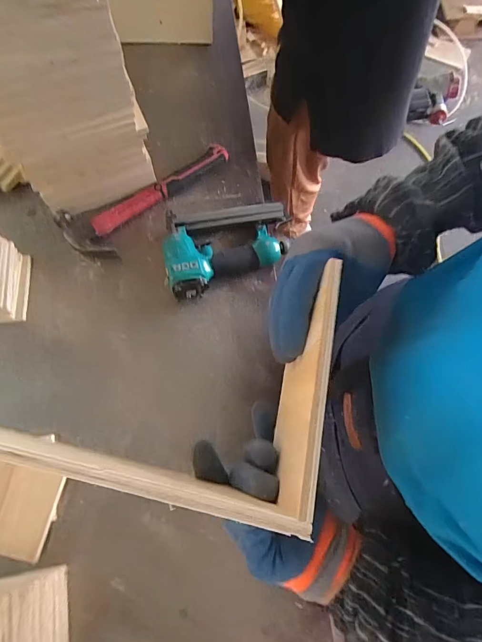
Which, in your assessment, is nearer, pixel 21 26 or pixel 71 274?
pixel 21 26

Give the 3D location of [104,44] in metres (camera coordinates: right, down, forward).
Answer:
(-0.159, -0.323, 0.424)

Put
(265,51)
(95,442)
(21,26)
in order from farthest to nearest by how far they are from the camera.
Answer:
(265,51), (95,442), (21,26)

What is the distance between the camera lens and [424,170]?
340 mm

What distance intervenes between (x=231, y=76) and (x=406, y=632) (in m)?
1.003

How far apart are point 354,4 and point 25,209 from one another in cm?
88.3

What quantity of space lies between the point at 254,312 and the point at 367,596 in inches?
16.08

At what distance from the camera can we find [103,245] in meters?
0.618

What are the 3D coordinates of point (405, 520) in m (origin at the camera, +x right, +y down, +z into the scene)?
(0.166, 0.202, 0.369)

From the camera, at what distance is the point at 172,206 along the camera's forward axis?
2.173ft

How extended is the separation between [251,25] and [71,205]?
179.3 centimetres

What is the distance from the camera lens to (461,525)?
272mm

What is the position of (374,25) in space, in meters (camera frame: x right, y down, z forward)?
(0.343, -0.760, 0.935)

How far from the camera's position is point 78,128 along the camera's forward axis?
507 mm

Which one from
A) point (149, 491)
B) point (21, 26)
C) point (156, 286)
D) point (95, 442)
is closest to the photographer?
point (149, 491)

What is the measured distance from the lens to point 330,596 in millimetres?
321

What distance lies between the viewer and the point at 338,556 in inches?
12.96

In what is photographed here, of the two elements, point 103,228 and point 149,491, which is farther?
point 103,228

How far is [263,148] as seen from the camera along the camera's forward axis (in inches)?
62.23

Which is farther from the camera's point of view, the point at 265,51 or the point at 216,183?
the point at 265,51

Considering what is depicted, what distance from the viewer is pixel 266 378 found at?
585 mm

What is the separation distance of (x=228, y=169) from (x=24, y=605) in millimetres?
712

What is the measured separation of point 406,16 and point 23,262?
1092mm
